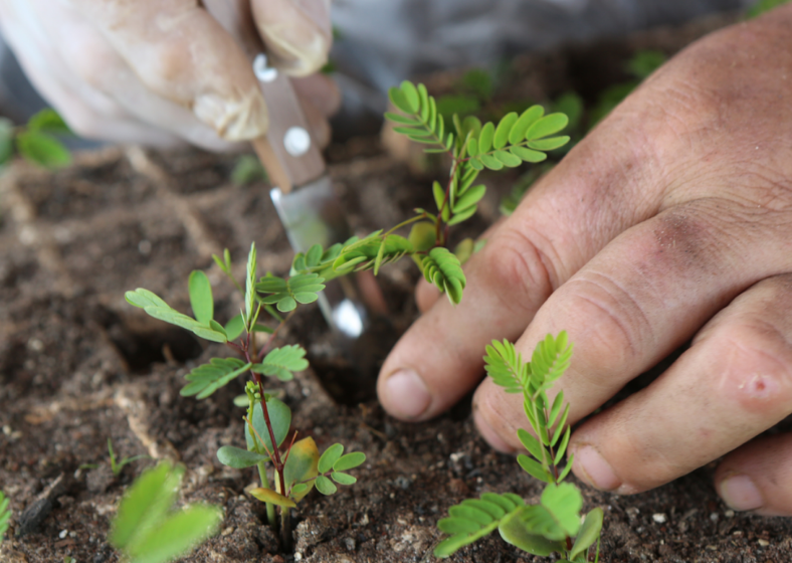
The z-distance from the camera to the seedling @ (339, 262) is 17.8 cm.
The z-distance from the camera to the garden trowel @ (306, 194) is 23.7 cm.
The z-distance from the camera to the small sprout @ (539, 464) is 17.0 cm.
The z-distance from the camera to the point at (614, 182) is 21.0 cm.
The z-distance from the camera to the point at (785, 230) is 18.9 cm.
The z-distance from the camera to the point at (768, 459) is 18.8 cm.
